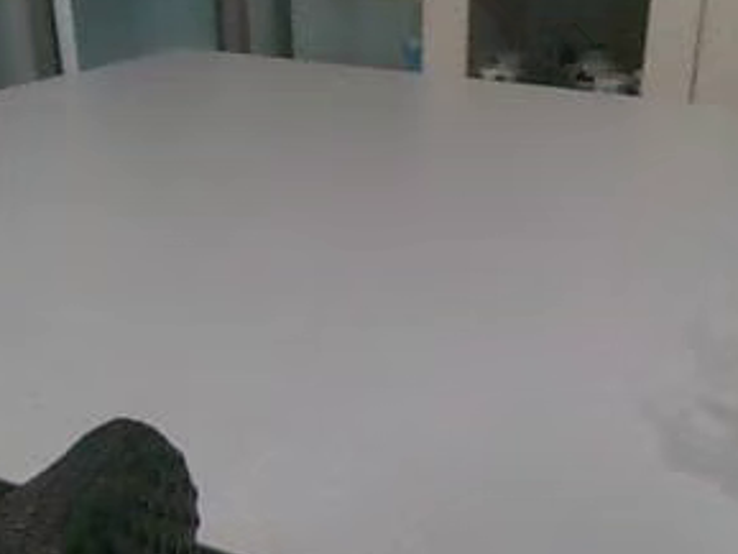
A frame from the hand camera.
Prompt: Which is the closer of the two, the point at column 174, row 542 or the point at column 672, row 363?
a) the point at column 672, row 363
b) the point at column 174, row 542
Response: b

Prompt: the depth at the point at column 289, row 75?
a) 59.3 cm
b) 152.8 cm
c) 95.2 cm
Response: c

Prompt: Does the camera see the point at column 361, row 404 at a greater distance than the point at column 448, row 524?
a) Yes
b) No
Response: a

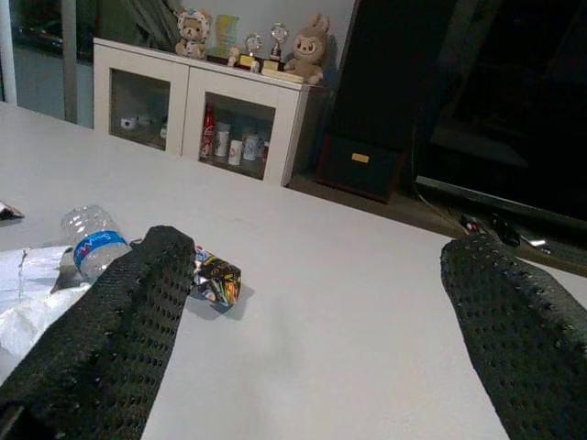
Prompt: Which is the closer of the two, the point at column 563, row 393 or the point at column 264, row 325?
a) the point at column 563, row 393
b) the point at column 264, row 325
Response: a

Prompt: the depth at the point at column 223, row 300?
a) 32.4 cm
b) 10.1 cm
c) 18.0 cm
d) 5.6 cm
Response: a

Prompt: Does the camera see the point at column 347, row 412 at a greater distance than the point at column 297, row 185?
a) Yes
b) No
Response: b

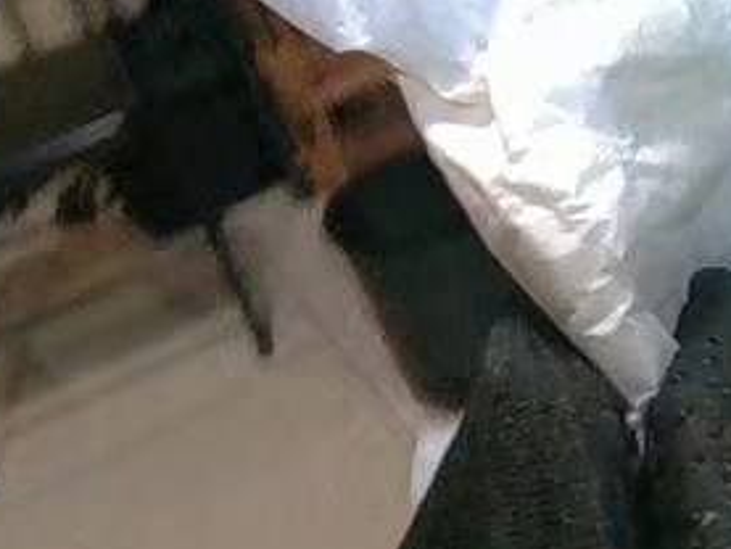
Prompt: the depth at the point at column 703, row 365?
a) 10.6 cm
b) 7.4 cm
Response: b

